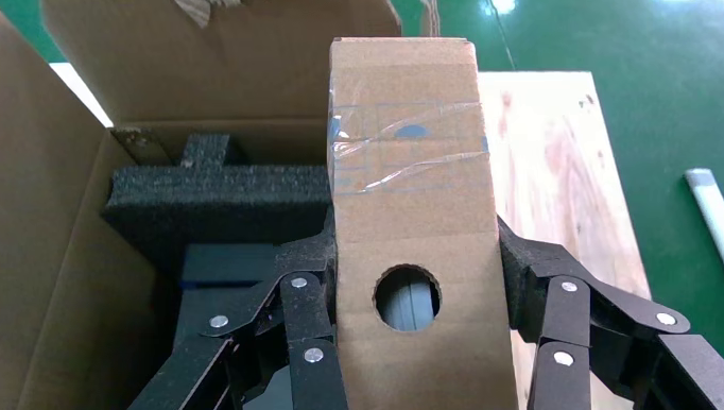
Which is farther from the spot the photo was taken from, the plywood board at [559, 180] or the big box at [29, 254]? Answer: plywood board
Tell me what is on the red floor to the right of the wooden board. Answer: The floor is green, not red, and a pale bar lies on it to the right of the board.
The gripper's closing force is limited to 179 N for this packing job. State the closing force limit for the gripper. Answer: The gripper's closing force is limited to 179 N.
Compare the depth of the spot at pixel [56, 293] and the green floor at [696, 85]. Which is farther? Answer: green floor at [696, 85]
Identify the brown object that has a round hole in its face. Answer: It is a cardboard box.
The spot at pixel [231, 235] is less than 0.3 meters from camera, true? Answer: No.
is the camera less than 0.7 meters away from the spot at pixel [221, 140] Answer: Yes.
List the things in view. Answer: Gripper fingers, cardboard boxes, dark foam, wooden board, green floor, pale bar
